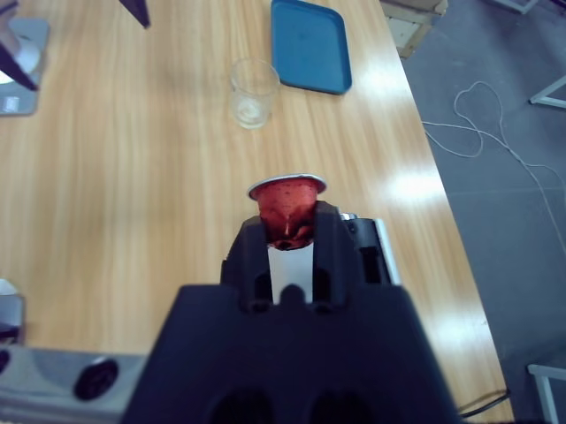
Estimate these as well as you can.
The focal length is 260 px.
The direct distance between the red capsule at pixel <286, 207> and the point at <201, 72> works out to 46.8 centimetres.
The point at <486, 44> is at a depth of 223.2 centimetres.
The camera depth at the red capsule at pixel <286, 207> is 11.2 centimetres.
Of the point at <410, 33> and the point at <450, 242>, the one in front from the camera's view is the point at <450, 242>.
From the viewpoint of this photo, the point at <318, 70> is 54.0 centimetres away.
